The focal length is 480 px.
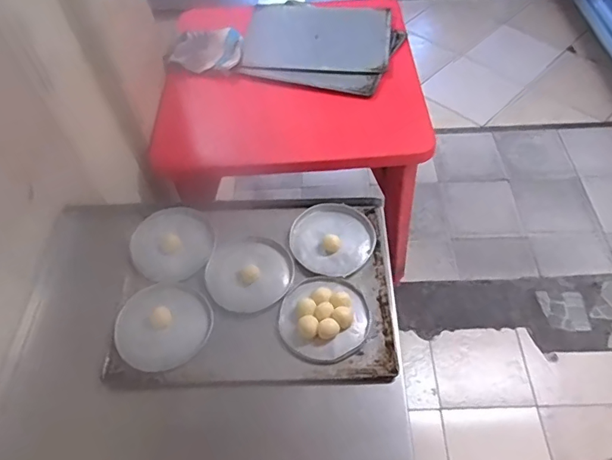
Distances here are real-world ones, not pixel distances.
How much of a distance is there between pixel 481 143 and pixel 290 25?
1.01 metres

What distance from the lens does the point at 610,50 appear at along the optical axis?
7.550 ft

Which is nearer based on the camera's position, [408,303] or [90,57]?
[90,57]

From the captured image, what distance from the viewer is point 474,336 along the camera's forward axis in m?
1.60

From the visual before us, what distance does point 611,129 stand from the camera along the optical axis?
6.979 feet

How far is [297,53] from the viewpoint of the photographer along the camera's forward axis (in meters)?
1.43

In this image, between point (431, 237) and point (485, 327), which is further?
point (431, 237)

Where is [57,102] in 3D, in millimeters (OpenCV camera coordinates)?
(-469, -241, 900)

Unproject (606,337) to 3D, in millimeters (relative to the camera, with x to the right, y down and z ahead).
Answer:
(1005, 359, 1596)

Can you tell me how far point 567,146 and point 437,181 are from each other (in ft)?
1.93

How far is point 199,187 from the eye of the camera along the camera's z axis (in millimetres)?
1274

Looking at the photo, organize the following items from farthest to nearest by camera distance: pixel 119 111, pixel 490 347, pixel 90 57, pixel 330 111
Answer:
pixel 490 347, pixel 330 111, pixel 119 111, pixel 90 57

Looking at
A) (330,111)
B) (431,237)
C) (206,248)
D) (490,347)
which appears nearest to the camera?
(206,248)

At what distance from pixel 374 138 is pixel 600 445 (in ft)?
3.60

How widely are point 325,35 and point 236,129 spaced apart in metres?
0.42

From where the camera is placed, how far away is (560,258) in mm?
1827

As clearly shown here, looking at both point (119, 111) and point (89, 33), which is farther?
point (119, 111)

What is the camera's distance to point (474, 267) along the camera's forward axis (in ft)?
6.03

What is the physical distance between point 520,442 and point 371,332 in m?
0.97

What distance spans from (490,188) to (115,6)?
155.7cm

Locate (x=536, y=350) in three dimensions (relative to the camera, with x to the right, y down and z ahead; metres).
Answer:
(0.750, 0.391, 1.554)

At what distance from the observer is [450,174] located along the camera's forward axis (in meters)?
2.06

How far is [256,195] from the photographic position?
2.07 m
